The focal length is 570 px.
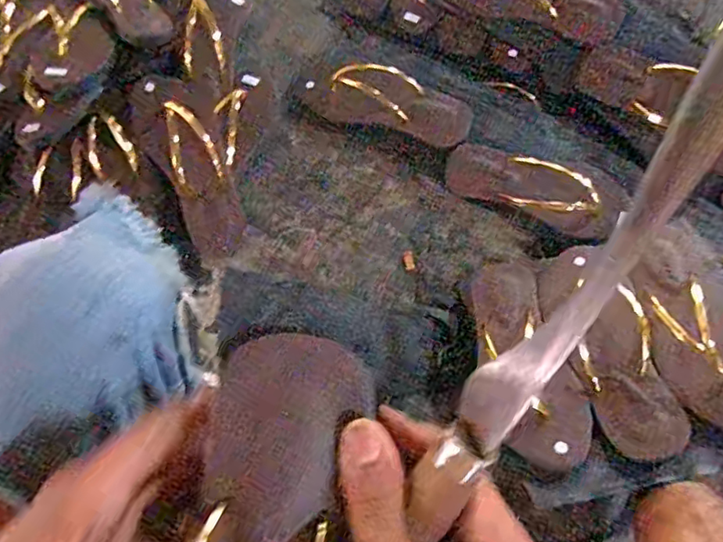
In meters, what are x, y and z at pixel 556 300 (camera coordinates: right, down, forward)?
(0.218, 0.033, 0.639)

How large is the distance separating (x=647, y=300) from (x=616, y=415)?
0.424 feet

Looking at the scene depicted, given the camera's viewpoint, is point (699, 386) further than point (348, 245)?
No

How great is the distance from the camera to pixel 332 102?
0.819 meters

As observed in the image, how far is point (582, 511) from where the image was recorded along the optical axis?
526 millimetres

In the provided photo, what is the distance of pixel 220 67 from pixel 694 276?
0.656 metres

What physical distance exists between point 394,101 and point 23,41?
20.48 inches

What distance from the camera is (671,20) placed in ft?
2.515

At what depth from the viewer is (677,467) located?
1.685 ft

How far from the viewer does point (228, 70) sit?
81.2cm

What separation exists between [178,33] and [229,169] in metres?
0.220

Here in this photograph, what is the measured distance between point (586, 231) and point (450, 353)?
0.722 feet

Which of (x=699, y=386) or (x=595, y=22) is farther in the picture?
(x=595, y=22)

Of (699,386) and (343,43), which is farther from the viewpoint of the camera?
(343,43)

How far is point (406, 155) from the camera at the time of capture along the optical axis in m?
0.794

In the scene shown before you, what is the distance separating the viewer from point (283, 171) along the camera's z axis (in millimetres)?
781

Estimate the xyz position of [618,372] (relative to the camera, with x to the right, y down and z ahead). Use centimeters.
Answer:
(25.6, 10.1, 57.1)

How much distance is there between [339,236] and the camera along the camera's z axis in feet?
2.477

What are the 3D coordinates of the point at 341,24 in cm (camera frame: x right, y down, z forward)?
(-3.1, -37.5, 87.1)

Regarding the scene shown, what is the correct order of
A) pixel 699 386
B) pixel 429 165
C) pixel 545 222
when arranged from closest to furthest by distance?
pixel 699 386 < pixel 545 222 < pixel 429 165

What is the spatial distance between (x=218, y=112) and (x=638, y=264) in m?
0.563

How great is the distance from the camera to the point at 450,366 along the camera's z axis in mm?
651

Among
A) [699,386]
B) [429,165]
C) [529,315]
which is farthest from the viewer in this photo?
[429,165]
